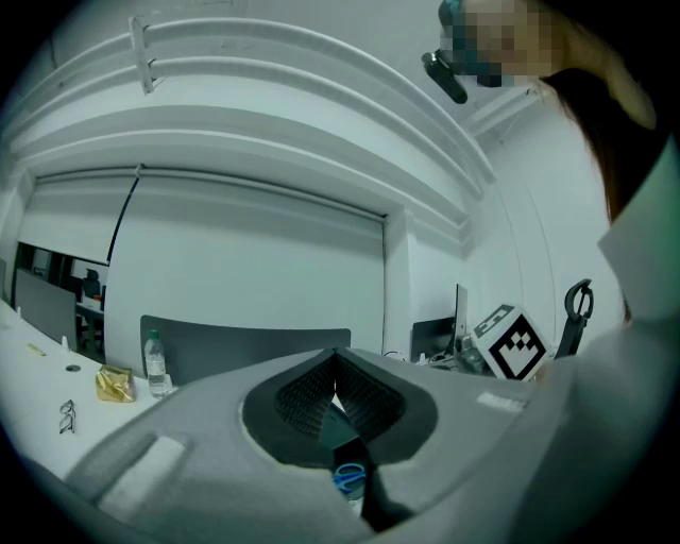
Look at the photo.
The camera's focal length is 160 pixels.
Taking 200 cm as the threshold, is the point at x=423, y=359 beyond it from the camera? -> No.
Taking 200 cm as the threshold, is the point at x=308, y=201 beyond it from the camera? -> No.
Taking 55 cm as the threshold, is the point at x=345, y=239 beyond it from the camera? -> Yes.
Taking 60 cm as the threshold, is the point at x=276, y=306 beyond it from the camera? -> Yes.
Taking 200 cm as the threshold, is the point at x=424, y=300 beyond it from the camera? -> No.
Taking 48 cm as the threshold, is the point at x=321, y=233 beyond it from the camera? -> Yes.
